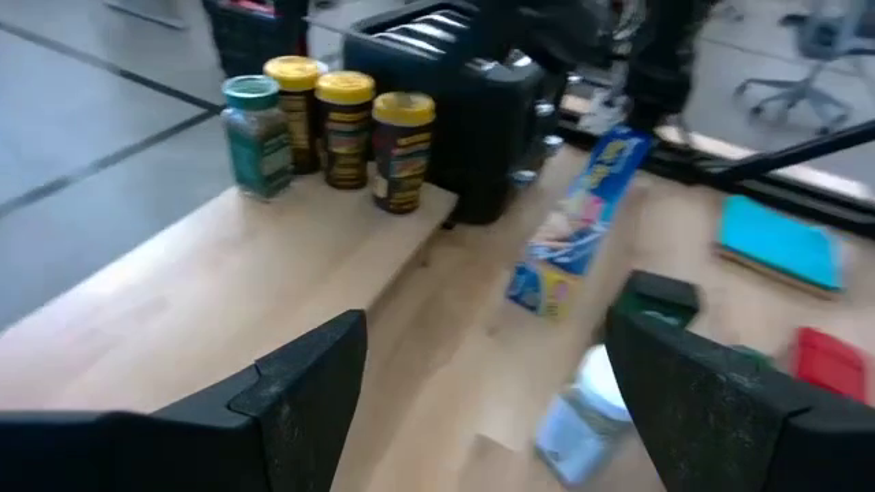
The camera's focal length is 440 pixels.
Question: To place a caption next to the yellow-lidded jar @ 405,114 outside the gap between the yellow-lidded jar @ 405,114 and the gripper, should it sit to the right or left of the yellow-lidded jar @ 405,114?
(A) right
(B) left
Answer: B

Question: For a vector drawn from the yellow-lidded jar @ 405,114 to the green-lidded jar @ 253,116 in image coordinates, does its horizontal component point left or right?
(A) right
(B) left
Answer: B

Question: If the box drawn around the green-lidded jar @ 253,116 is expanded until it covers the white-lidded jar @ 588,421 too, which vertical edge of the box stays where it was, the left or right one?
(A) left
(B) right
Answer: A

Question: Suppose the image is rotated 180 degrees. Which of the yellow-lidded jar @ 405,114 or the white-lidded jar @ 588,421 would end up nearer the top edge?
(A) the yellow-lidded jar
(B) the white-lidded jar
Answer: B

